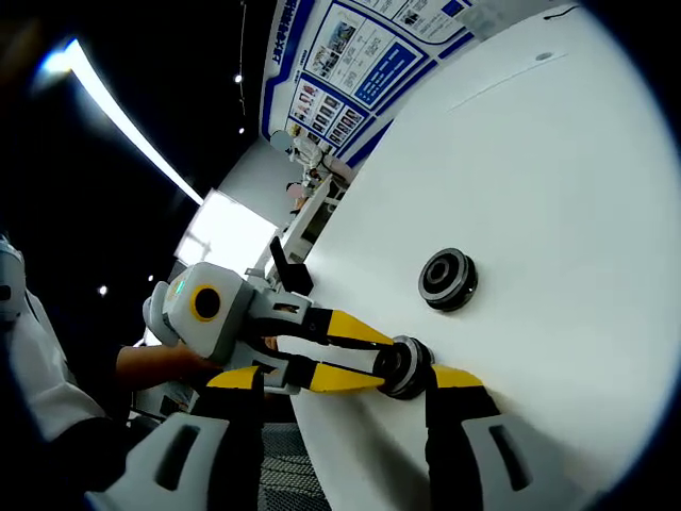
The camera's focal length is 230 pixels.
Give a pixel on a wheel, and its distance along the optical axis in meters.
(404, 367), 0.12 metres

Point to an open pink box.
no open pink box in this image

